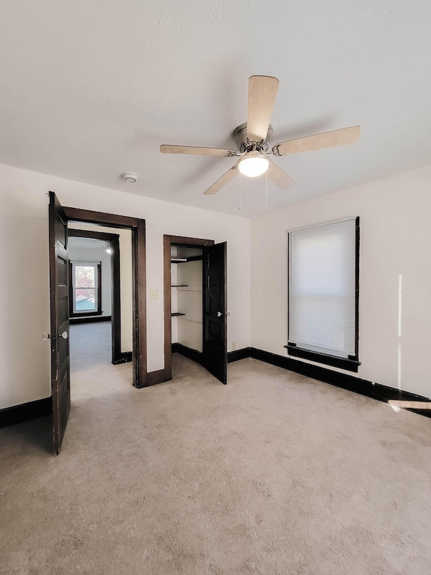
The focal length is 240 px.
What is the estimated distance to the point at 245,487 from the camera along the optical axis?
1626mm

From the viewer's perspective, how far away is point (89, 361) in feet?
14.1

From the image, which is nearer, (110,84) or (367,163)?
(110,84)

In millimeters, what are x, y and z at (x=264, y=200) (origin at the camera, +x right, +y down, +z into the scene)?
(710, -1251, 3398)

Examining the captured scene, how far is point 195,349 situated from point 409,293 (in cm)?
327

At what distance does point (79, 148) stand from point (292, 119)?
5.79 ft

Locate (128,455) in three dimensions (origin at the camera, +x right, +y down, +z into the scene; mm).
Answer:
(-711, 1370, 1932)

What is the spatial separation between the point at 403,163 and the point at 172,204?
275cm

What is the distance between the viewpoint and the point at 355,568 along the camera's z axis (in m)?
1.16

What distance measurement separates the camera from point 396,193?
2656 millimetres

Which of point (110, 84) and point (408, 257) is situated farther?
point (408, 257)

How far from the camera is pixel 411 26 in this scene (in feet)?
3.56

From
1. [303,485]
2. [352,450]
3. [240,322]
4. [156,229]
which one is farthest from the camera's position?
[240,322]

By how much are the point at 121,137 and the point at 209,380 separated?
10.1ft

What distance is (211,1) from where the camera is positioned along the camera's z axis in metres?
0.98

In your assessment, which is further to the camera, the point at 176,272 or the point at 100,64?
the point at 176,272

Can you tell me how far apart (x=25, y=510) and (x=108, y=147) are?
2.66 m

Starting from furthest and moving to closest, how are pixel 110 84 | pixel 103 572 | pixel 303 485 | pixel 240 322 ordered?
pixel 240 322, pixel 303 485, pixel 110 84, pixel 103 572

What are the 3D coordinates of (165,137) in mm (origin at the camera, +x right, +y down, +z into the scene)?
(-399, -1197, 1883)

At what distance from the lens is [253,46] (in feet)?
3.83

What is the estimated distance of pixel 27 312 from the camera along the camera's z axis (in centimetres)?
247

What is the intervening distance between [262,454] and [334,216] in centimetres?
292

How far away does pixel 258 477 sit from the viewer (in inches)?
67.6
